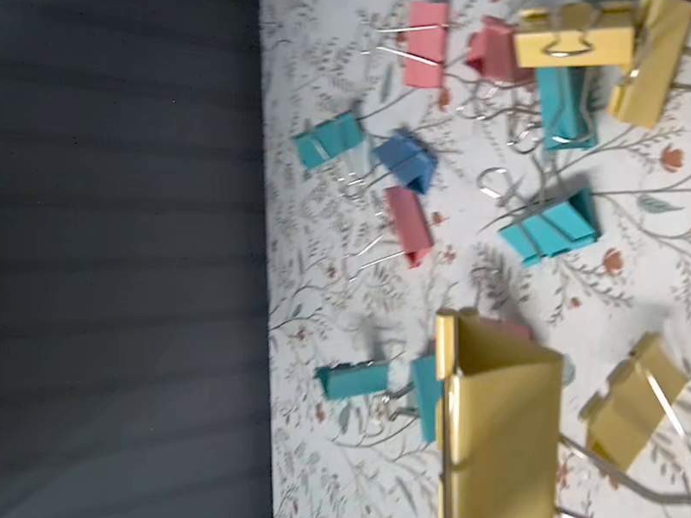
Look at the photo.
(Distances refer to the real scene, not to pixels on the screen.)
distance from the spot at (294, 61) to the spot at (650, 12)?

about 44 centimeters

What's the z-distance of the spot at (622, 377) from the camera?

about 22 centimeters

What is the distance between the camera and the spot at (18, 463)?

about 60 centimeters

